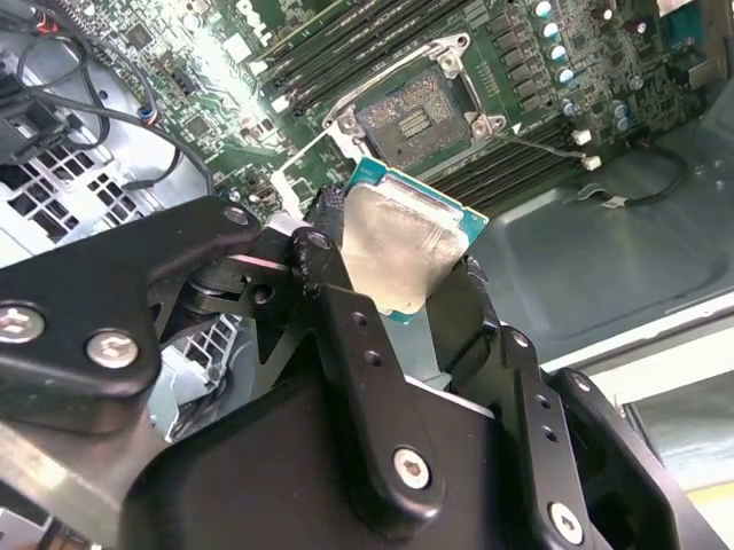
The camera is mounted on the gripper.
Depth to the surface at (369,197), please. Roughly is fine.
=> 14 cm
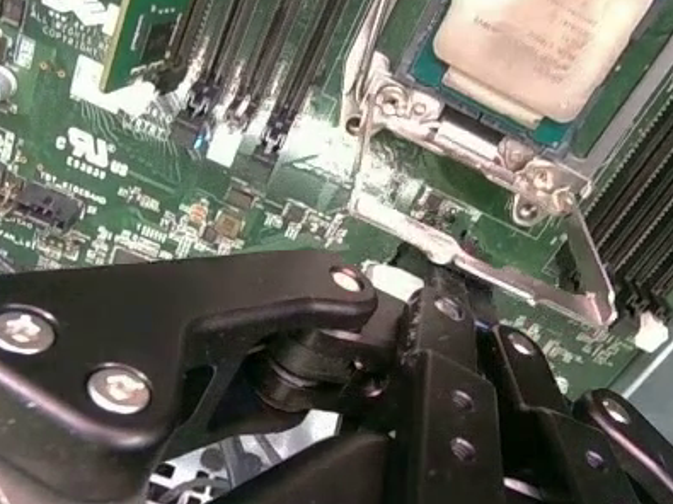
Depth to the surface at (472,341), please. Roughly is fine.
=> 12 cm
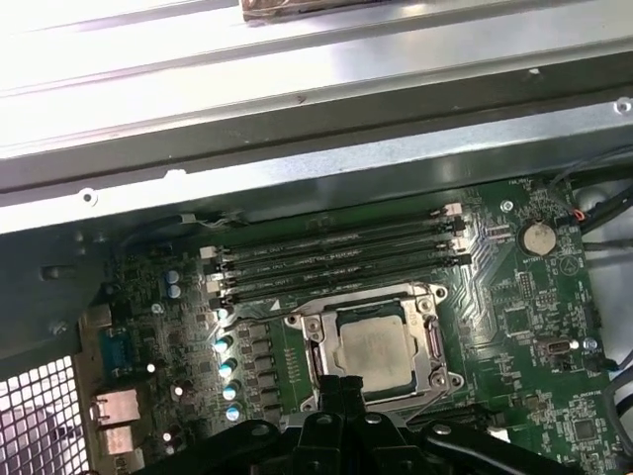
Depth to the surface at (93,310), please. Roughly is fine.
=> 22 cm
